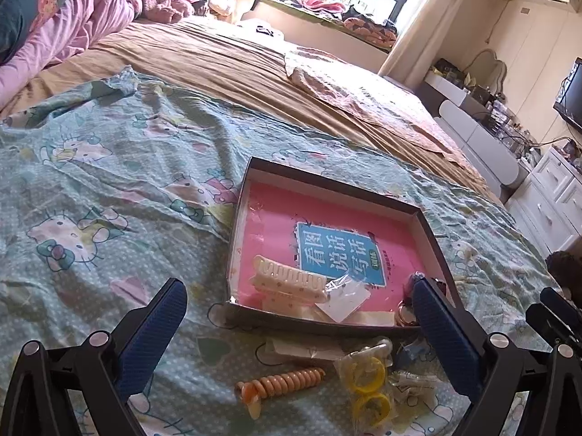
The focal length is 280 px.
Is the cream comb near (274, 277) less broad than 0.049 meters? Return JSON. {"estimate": true}
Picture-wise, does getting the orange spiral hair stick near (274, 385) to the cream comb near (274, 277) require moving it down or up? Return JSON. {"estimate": "up"}
